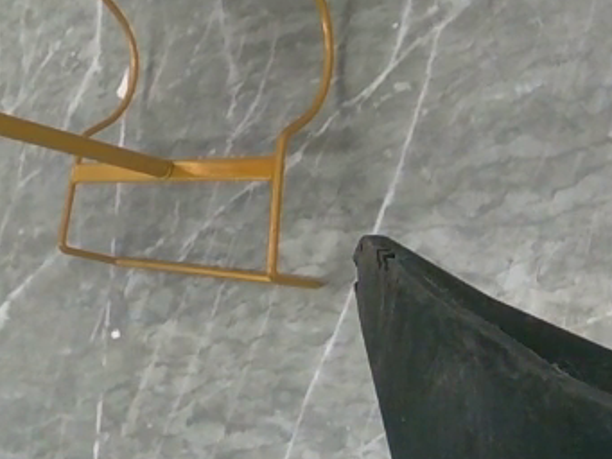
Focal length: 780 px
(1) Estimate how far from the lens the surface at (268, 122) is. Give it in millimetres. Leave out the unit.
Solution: 441
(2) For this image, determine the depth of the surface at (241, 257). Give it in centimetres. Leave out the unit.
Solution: 43.9
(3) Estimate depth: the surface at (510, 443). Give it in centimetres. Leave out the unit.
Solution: 9.2
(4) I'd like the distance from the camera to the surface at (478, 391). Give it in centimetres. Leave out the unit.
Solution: 10.0
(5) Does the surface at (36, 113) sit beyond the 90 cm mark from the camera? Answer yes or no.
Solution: no
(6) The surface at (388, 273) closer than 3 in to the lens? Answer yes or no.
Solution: no
